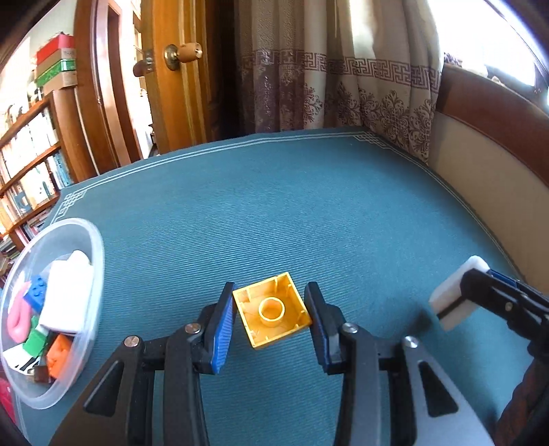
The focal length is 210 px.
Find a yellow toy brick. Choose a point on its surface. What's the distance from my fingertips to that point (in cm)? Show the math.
Where the fingertips would meet: pixel (270, 289), depth ~ 13.1 cm
Yellow toy brick: pixel (271, 307), depth ~ 10.0 cm
Forward = object depth - fingertip depth = 10.0 - 13.1 = -3.1 cm
Right of the fingertips ~ 0.1 cm
Down from the fingertips ~ 0.2 cm
Straight-line distance = sqrt(forward**2 + right**2 + down**2) = sqrt((-3.1)**2 + 0.1**2 + 0.2**2) = 3.1 cm
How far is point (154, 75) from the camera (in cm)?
29.7
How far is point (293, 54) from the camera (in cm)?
39.6
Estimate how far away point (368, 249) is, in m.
0.188
